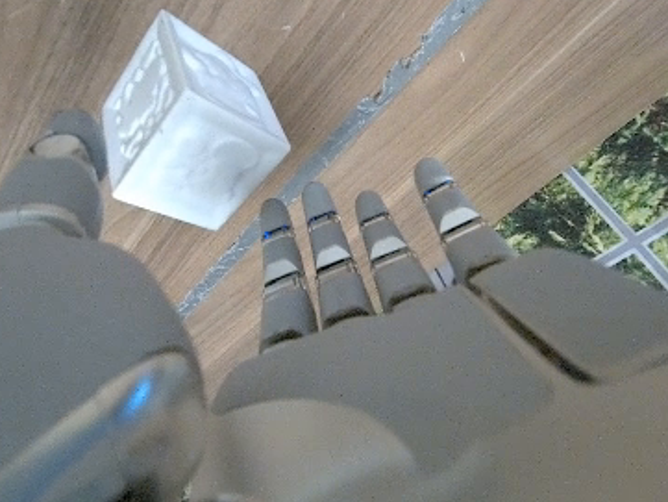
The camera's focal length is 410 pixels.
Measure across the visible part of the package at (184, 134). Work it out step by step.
Physical size ≈ 7.4 cm
Opposite edges: (115, 87), (258, 185)
Size in the image = √((258 - 115)² + (185 - 87)²) = 173 px
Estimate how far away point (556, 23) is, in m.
0.254
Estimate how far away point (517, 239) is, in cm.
42.3
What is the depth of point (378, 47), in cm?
22.2
